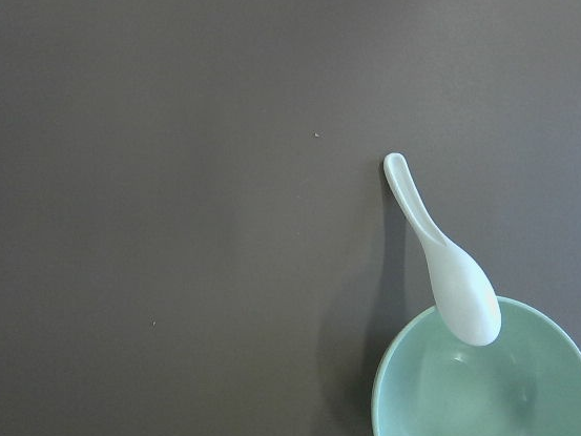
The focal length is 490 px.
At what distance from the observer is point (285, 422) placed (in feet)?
1.06

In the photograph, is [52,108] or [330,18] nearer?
[52,108]

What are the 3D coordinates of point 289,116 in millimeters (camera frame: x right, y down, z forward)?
(-1, -78, 373)

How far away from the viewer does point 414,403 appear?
323mm

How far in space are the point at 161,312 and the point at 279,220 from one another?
4.10 inches

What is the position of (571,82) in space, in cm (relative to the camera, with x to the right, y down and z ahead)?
(23.3, -11.2, 40.4)

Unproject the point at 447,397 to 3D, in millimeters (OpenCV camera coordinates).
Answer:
(106, 122, 330)

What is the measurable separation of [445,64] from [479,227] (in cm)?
13.6

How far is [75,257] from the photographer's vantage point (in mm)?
336

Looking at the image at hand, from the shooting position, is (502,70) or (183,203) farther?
(502,70)

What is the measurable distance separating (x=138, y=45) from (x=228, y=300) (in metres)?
0.21

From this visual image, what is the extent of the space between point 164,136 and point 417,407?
0.26 metres

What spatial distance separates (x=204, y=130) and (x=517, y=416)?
11.73 inches

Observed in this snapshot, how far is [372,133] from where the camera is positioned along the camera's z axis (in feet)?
1.24

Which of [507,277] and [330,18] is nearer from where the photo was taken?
[507,277]

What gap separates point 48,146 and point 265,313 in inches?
7.72

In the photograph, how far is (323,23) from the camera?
1.293ft

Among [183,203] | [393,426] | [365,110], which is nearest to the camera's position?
[393,426]

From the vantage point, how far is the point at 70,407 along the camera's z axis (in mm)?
315

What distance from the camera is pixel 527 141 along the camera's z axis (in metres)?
0.39

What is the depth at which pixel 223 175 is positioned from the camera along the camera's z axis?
0.36 m

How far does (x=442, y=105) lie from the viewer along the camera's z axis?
0.39 m

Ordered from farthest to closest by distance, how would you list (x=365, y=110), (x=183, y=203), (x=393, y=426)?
(x=365, y=110), (x=183, y=203), (x=393, y=426)
